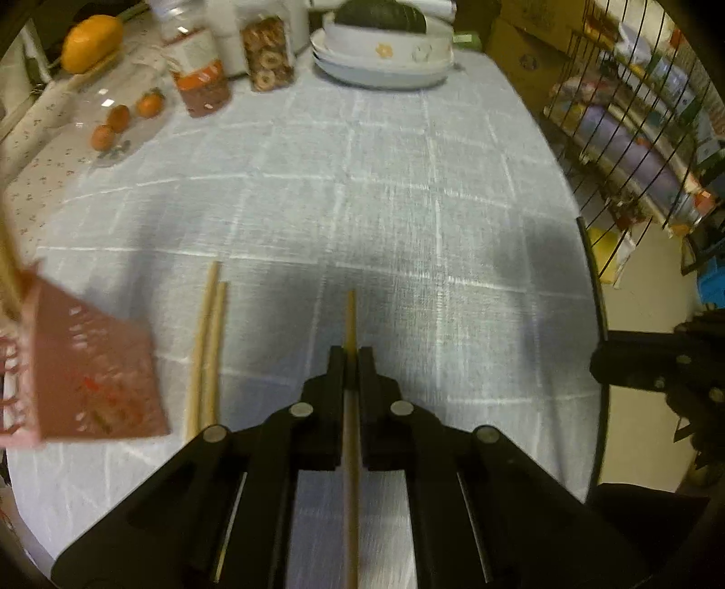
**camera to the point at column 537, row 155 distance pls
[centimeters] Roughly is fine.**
21

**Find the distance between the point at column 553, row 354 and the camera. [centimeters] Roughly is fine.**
14

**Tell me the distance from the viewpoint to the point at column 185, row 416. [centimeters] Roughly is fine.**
13

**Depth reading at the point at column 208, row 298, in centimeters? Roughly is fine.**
16

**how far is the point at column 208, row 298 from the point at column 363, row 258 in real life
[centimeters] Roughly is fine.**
10

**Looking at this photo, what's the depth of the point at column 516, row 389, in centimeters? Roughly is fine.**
14

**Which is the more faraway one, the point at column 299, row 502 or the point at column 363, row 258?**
point at column 363, row 258

